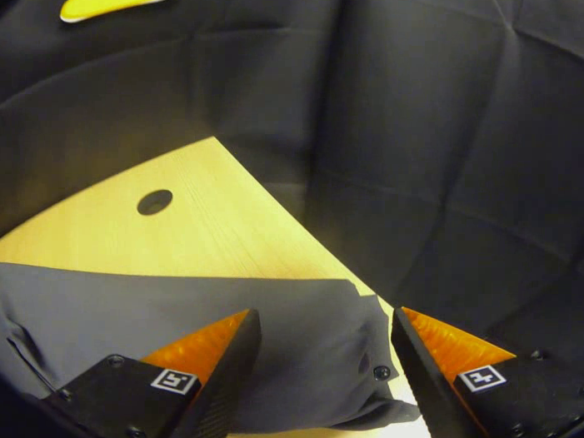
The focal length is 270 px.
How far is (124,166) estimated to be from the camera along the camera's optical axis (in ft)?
1.279

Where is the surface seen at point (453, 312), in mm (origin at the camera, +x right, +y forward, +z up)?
(324, 448, -228)

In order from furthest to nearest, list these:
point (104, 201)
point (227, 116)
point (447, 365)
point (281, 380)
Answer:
point (227, 116) > point (104, 201) > point (281, 380) > point (447, 365)

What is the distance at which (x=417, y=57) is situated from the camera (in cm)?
29.5

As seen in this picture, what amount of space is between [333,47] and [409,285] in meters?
0.544

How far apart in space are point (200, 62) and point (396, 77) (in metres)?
0.307

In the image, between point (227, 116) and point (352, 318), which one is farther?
point (227, 116)

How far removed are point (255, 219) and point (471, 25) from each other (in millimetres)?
431

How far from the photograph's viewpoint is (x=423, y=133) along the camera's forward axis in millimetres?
353

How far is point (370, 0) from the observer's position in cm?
27.6

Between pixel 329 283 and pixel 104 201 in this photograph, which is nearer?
pixel 329 283

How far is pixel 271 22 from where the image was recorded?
1.061 feet

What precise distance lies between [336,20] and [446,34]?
201 millimetres

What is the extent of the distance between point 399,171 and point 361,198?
0.101m

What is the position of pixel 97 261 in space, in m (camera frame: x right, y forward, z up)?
(-0.247, 0.269, -0.066)

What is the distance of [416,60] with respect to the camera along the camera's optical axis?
298 mm

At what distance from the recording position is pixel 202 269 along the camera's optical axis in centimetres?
26.5

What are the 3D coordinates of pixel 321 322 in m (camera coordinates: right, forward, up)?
(0.021, 0.195, -0.093)

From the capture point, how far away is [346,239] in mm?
557

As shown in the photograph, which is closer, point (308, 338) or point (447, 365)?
point (447, 365)

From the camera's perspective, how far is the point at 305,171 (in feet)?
1.848

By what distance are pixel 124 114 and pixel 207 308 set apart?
1.110ft

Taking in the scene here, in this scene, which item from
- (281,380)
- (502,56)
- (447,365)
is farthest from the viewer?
(502,56)
